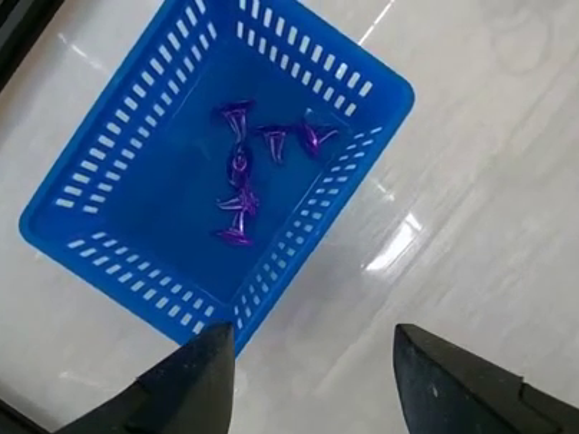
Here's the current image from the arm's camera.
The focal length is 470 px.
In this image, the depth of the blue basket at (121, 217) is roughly 252 mm.
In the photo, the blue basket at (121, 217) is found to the left of the gripper.
